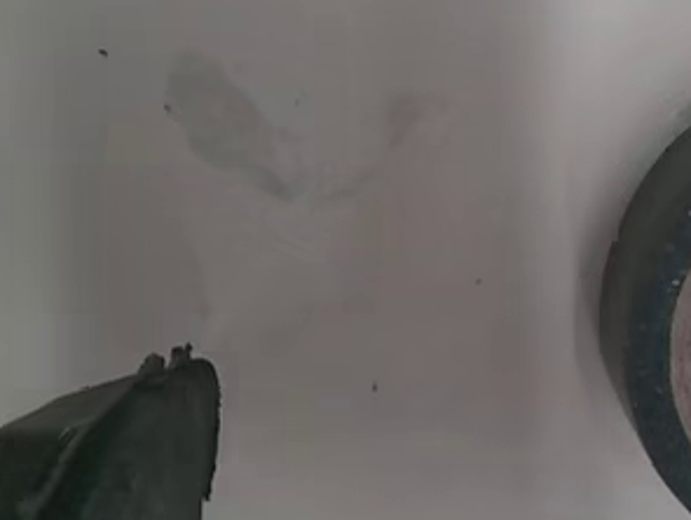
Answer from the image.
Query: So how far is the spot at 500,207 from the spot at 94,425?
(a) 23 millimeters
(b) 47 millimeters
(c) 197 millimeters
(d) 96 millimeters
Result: b
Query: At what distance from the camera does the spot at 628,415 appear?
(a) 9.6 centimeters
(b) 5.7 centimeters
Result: a
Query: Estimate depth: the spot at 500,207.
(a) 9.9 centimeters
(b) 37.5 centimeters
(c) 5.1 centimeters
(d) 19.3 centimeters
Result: a
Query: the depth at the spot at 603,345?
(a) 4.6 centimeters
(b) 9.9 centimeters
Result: b
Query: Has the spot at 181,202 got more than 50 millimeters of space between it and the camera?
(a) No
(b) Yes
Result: b
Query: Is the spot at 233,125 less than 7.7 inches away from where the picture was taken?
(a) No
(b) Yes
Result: b
